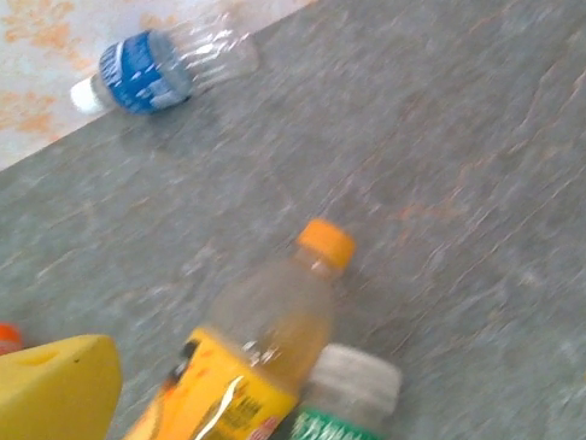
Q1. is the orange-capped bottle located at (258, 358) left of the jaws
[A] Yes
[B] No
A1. [A] Yes

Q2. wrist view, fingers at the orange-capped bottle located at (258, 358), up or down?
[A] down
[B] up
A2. [A] down

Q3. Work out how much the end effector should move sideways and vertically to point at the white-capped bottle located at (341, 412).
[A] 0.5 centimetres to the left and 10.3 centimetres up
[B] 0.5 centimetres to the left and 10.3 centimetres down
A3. [B] 0.5 centimetres to the left and 10.3 centimetres down

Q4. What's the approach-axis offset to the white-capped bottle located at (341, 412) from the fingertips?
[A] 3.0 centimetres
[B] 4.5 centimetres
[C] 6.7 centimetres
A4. [C] 6.7 centimetres

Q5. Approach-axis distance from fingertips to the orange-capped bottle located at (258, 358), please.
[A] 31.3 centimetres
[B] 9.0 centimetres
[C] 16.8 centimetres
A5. [B] 9.0 centimetres

